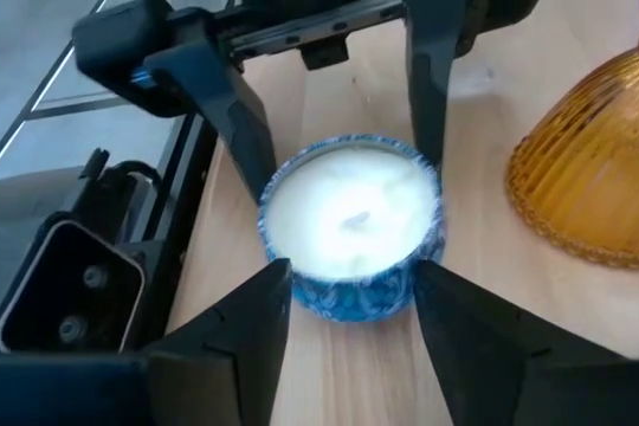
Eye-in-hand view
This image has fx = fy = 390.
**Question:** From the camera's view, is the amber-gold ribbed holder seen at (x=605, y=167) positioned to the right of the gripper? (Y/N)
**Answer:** Y

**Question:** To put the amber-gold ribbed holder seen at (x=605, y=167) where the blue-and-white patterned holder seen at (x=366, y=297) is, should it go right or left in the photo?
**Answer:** left

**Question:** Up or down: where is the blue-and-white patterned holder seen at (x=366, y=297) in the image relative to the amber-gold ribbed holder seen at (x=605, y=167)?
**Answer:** down

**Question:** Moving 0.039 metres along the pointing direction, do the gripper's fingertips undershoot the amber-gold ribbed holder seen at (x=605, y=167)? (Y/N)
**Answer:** N

